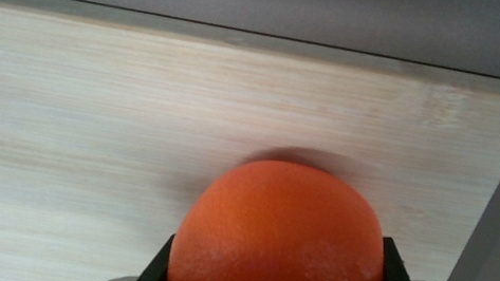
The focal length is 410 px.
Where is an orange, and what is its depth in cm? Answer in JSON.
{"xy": [275, 265], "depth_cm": 11.3}
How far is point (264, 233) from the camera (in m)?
0.12
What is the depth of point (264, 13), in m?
0.14
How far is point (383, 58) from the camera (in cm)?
14.4
